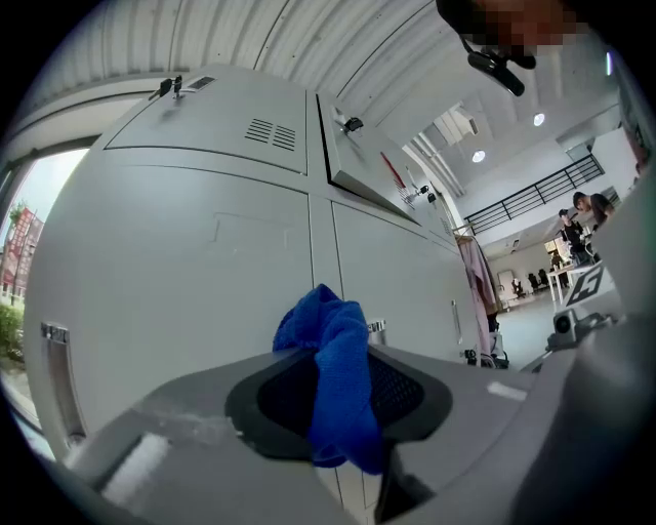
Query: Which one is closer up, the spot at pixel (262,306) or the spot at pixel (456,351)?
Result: It looks like the spot at pixel (262,306) is nearer.
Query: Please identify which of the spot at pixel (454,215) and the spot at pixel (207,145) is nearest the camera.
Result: It's the spot at pixel (207,145).
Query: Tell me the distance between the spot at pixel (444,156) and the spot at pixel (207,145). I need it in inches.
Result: I'd say 204.6 in.
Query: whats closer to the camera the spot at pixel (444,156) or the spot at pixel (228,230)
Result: The spot at pixel (228,230) is nearer the lens.
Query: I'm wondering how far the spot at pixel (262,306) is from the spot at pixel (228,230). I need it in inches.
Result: Roughly 2.6 in.
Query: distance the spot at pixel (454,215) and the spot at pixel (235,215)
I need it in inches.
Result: approx 250.6 in
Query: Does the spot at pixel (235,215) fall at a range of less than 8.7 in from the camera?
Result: Yes.
